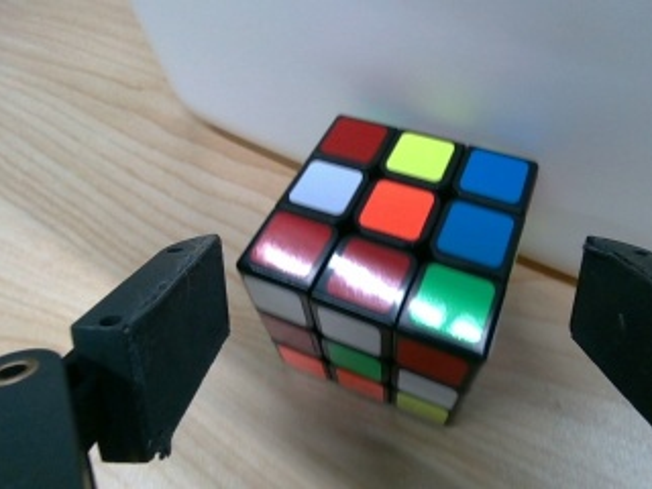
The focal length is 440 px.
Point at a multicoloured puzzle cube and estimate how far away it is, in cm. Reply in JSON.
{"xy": [377, 259], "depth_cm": 9.7}
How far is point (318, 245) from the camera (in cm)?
10.0
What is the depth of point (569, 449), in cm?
12.5
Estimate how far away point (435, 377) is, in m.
0.100
